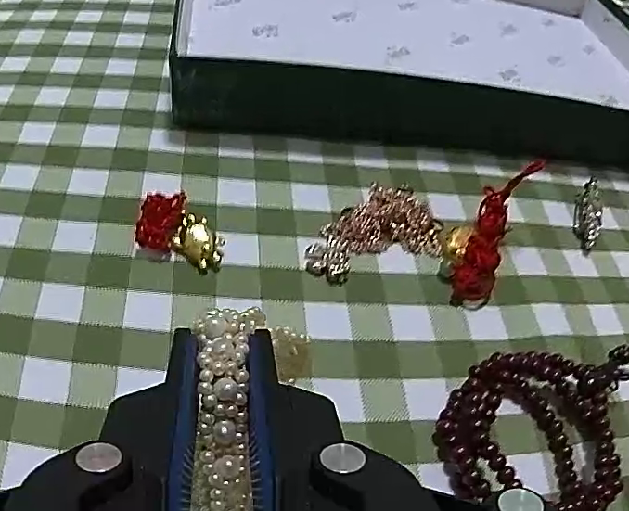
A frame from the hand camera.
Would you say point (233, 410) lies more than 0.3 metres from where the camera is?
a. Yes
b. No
b
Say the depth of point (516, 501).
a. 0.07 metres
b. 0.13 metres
a
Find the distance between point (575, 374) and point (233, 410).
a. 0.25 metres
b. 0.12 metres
b
